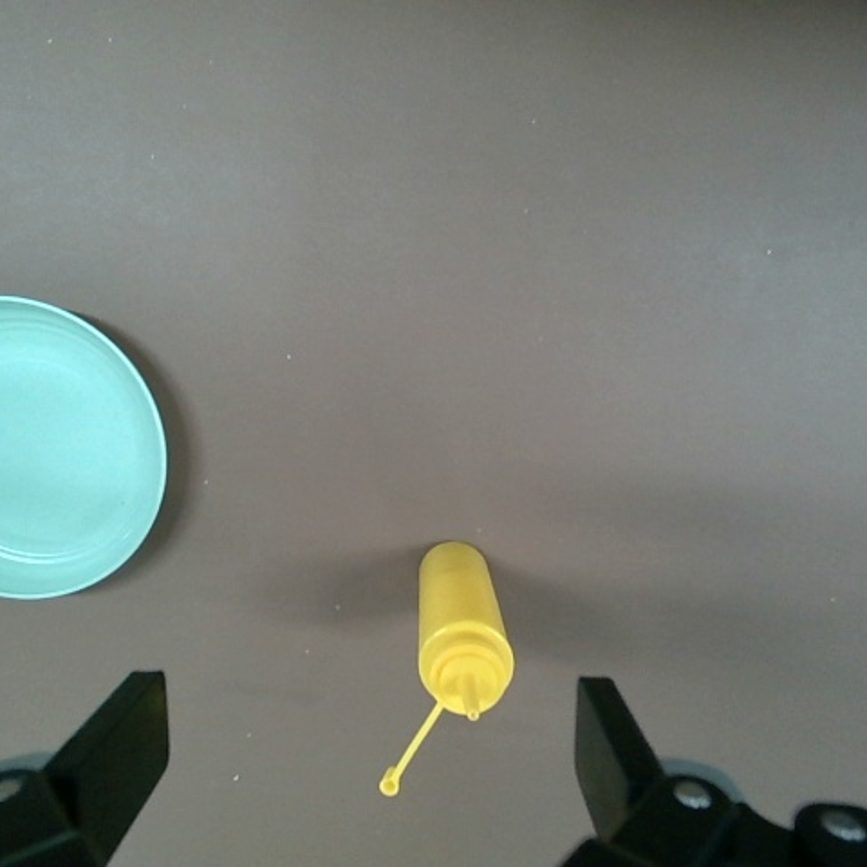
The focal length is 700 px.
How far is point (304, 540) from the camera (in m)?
0.483
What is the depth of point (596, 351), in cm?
46.0
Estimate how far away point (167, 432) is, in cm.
47.1
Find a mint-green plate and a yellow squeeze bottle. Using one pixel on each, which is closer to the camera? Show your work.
Mint-green plate: pixel (11, 443), depth ~ 46.8 cm
Yellow squeeze bottle: pixel (465, 651), depth ~ 34.4 cm
Compare the depths: 34.4 < 46.8
Closer: yellow squeeze bottle
